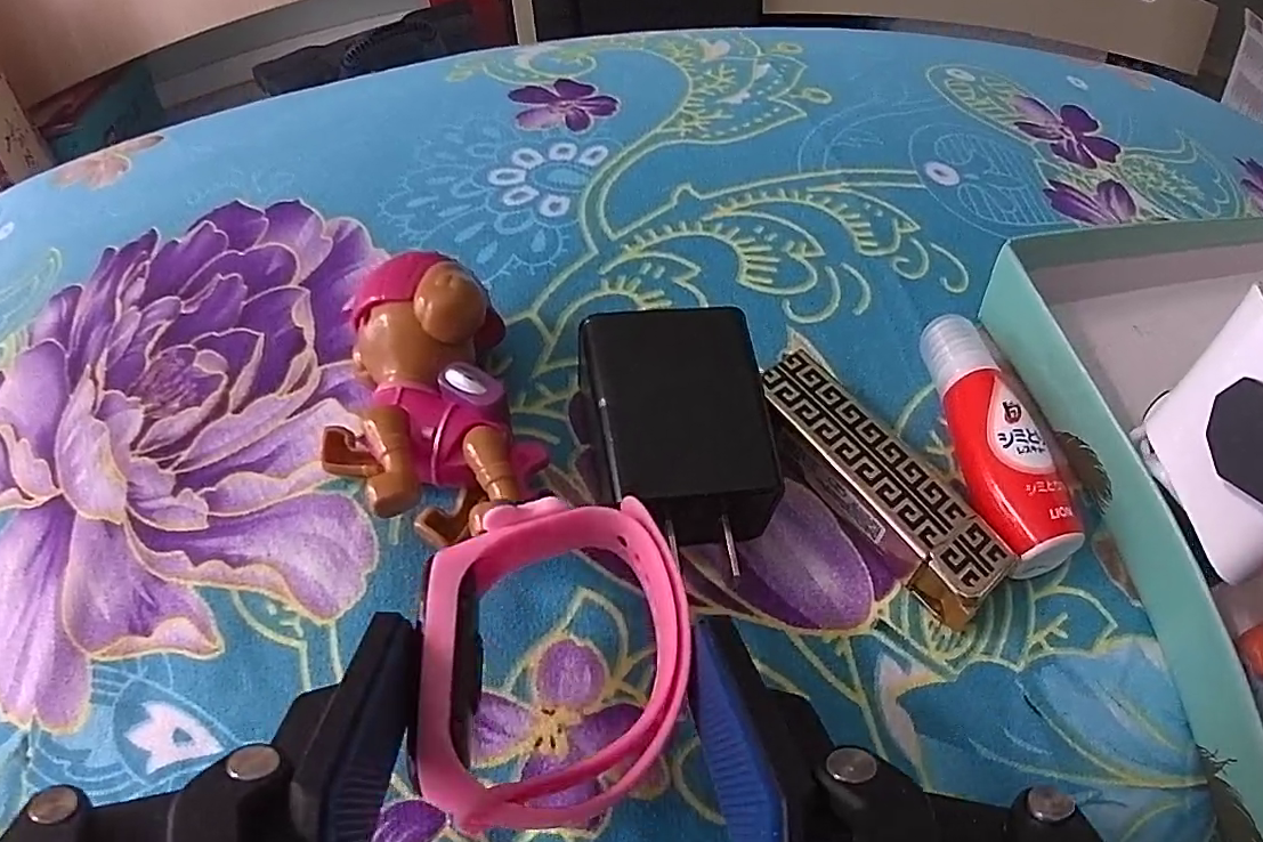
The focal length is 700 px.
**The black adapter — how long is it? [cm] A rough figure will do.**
about 6 cm

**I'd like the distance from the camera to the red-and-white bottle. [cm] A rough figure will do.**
about 14 cm

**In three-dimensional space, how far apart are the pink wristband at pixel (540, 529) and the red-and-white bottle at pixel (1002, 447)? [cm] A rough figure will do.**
about 11 cm

